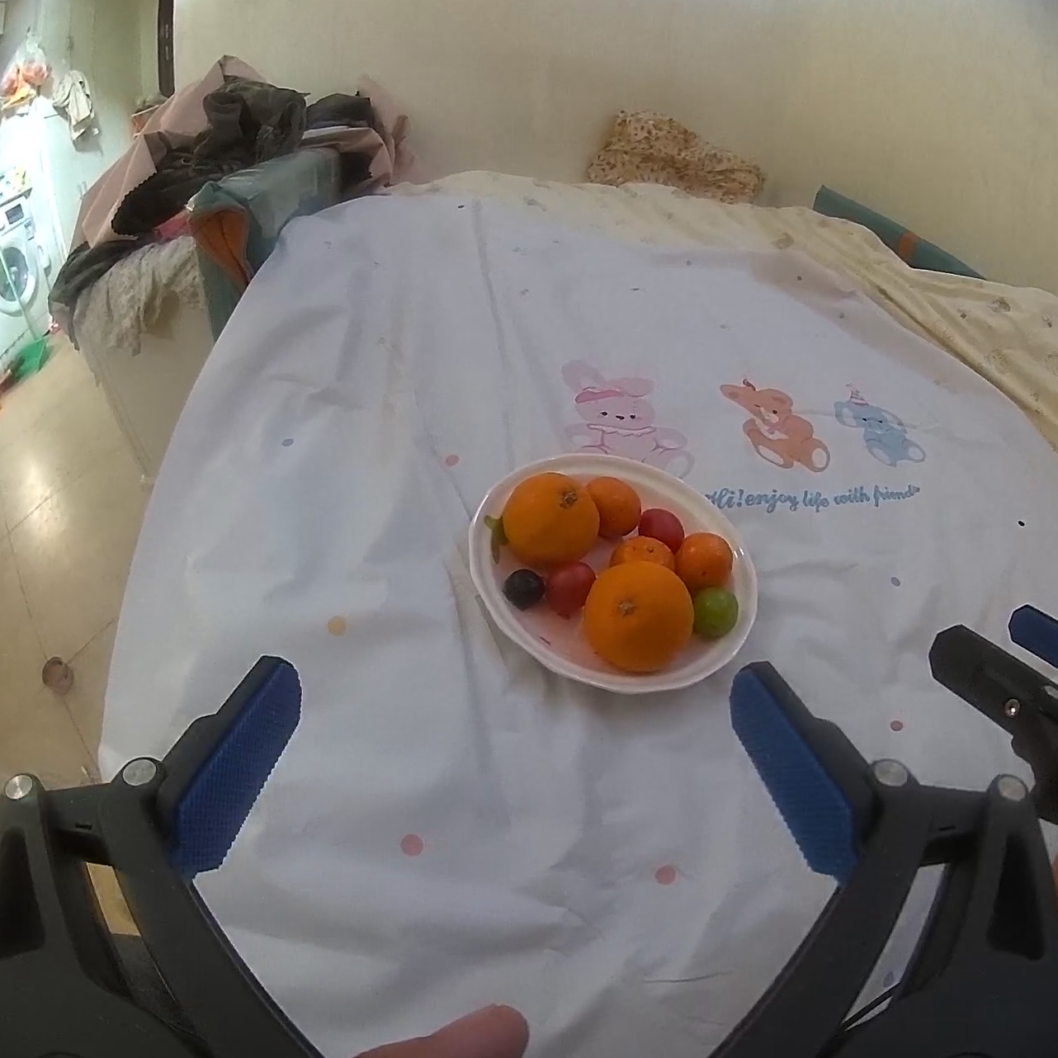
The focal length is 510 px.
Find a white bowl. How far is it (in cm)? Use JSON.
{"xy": [554, 638], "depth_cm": 29.9}
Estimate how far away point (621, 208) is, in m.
0.968
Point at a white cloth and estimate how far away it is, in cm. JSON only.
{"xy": [471, 828], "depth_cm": 21.0}
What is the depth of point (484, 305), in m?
0.543
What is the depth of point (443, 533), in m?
0.337
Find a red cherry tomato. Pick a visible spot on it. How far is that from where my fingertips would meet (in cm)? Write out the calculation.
Where the fingertips would meet: at (512, 649), depth ≈ 13.1 cm
Red cherry tomato: at (568, 582), depth ≈ 30.7 cm
Forward = object depth - fingertip depth = 30.7 - 13.1 = 17.6 cm
Right of the fingertips ≈ 3.3 cm
Down from the fingertips ≈ 0.5 cm
Total distance = √(forward² + right² + down²) = √(17.6² + 3.3² + 0.5²) = 17.9 cm
